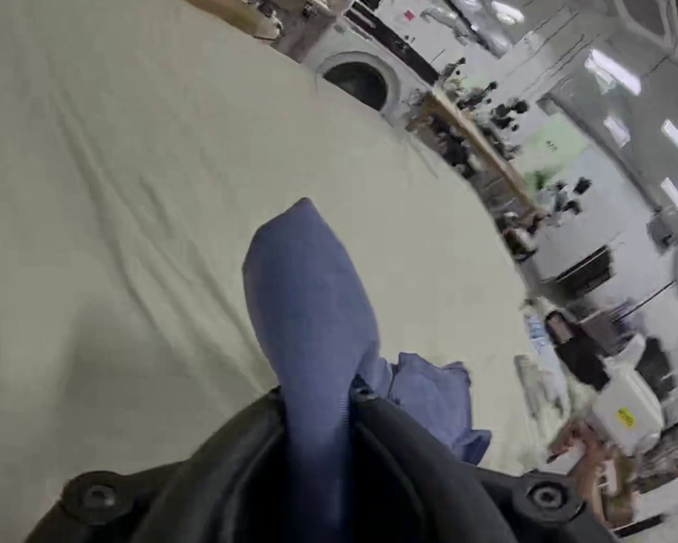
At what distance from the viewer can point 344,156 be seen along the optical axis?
59.4 cm

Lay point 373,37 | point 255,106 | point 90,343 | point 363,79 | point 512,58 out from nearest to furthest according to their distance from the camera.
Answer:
point 90,343
point 255,106
point 373,37
point 363,79
point 512,58

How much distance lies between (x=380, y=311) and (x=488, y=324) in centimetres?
37.9

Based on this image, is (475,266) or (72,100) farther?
(475,266)

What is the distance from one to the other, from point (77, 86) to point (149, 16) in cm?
36.7

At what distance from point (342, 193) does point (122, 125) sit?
358 millimetres

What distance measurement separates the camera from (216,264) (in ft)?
0.926

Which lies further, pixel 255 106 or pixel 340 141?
pixel 340 141

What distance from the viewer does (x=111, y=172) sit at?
23.5 cm

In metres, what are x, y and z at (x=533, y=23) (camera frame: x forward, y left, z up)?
(4.667, -4.899, 5.753)

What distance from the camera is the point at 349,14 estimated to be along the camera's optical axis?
0.948 metres

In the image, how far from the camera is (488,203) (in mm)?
4793

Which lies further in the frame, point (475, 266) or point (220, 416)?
point (475, 266)

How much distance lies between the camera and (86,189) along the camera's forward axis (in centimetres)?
21.0

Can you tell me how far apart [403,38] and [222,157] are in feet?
3.995

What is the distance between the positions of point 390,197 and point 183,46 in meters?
0.537

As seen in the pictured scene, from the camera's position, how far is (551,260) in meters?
4.079

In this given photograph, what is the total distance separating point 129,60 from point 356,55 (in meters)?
1.102

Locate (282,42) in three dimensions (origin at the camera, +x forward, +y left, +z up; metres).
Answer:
(1.236, 0.276, 1.164)

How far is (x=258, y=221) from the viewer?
1.142 ft

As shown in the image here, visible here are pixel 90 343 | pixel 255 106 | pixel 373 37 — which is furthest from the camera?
pixel 373 37

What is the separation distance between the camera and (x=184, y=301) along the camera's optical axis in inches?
9.52

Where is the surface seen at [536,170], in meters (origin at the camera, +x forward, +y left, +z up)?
(4.261, -3.365, 1.610)
